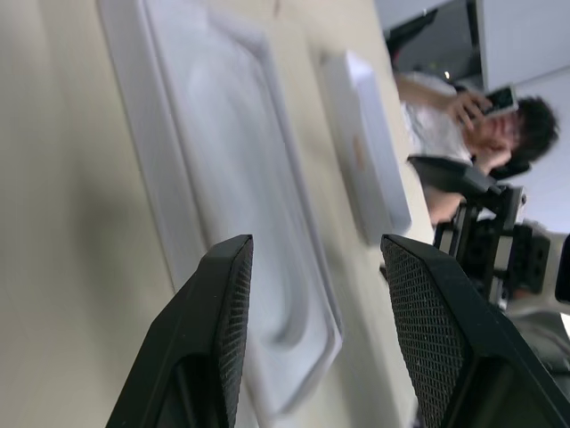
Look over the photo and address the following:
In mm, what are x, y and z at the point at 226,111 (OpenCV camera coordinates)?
(-31, -54, 185)

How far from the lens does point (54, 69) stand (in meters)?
0.11

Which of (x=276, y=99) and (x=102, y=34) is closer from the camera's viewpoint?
(x=102, y=34)

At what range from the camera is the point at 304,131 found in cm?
26.7

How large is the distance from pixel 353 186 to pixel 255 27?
167 millimetres

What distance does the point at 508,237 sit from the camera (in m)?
0.21

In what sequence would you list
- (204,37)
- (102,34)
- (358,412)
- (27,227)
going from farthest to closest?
(358,412) → (204,37) → (102,34) → (27,227)

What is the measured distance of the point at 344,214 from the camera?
30.5 centimetres

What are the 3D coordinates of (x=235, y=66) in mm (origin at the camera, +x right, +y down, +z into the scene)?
(-28, -85, 202)

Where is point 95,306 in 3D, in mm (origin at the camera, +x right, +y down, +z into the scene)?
(-59, 29, 109)

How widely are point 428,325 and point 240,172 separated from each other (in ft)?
0.43

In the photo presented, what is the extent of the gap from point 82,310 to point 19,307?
17mm

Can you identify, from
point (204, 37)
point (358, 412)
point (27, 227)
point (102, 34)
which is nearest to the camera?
point (27, 227)

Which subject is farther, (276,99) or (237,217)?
(276,99)

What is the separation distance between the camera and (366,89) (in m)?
0.40

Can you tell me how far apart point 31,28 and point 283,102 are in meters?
0.14

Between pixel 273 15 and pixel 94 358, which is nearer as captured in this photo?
pixel 94 358

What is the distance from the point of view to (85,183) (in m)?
0.12

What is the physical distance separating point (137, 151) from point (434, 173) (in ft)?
0.52

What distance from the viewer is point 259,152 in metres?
0.20

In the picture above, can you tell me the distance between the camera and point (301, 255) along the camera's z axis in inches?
8.34

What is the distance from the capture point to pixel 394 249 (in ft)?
0.31

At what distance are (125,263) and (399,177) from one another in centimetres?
33.8
